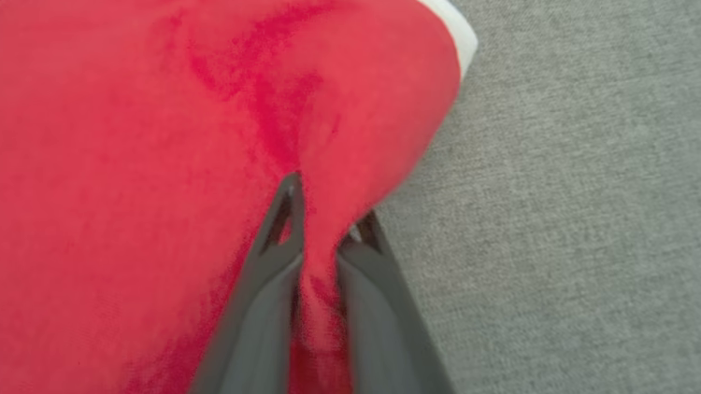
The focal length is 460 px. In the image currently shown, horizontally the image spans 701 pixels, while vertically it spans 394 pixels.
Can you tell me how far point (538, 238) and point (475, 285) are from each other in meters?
0.02

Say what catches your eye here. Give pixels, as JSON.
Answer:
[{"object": "garment", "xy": [78, 205]}]

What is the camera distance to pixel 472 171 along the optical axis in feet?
0.45

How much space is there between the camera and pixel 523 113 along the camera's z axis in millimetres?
142

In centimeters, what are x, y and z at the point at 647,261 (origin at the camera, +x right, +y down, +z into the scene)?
(7.7, 1.7, 13.1)

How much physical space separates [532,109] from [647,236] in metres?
0.04

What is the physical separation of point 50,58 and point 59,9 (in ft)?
0.07

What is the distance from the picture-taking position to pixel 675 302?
0.13 metres

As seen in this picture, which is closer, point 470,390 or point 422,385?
point 422,385

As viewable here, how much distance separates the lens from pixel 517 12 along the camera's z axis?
151 mm

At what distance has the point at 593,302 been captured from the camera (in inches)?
5.07

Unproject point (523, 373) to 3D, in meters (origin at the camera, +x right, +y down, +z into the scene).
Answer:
(0.043, 0.044, 0.125)

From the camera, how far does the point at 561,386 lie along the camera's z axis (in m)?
0.12

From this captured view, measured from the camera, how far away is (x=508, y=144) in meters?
0.14

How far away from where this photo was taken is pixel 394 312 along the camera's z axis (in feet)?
0.24

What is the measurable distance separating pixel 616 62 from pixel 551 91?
0.89 inches

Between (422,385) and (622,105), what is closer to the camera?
(422,385)
